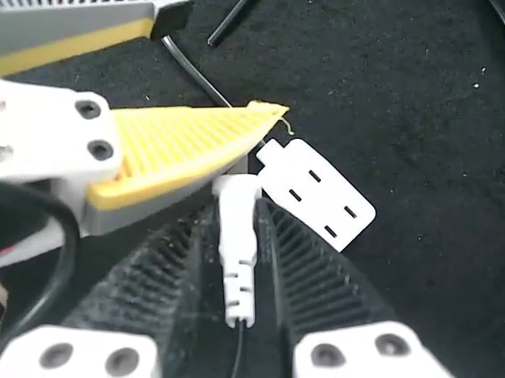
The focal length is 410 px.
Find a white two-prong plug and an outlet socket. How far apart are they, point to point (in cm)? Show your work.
White two-prong plug: at (237, 252), depth ~ 11.5 cm
Outlet socket: at (316, 193), depth ~ 17.5 cm
Gap in the image plane ~ 3.3 cm
Depth gap = 17.5 - 11.5 = 6.0 cm
Total distance = sqrt(gap in the image plane**2 + depth gap**2) = sqrt(3.3**2 + 6.0**2) = 6.8 cm
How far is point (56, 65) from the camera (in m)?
0.194
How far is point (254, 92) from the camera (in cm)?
19.5
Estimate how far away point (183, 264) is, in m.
0.098
